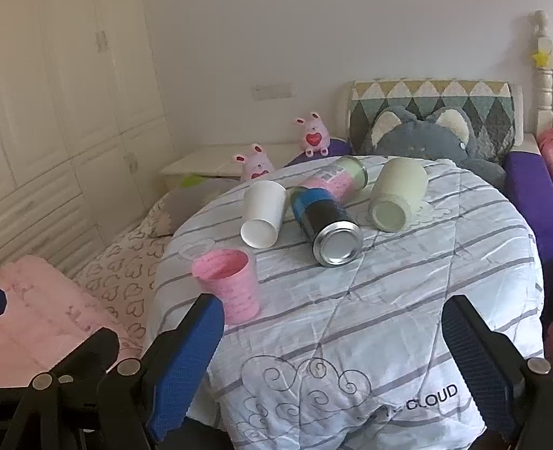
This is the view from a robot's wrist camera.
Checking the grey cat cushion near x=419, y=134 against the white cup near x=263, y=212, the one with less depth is the white cup.
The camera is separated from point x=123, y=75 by 1.896m.
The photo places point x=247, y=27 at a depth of 1.585m.
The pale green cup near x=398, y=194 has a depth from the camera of 0.419m.
